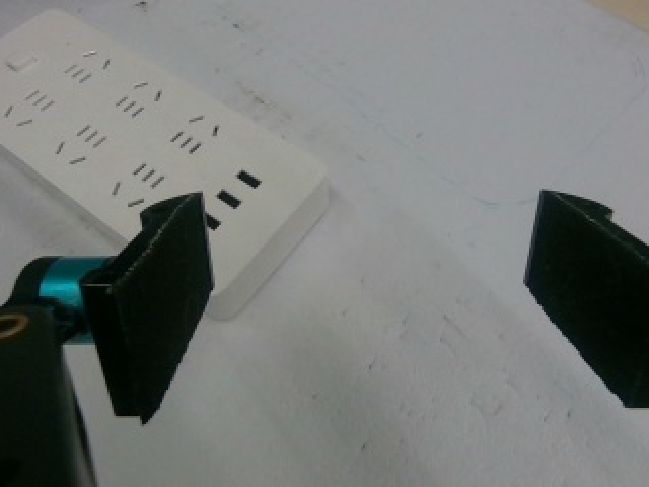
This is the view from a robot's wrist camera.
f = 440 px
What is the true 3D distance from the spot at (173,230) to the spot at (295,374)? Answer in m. Approximately 0.118 m.
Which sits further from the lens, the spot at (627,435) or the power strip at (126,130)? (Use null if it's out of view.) That would be the power strip at (126,130).
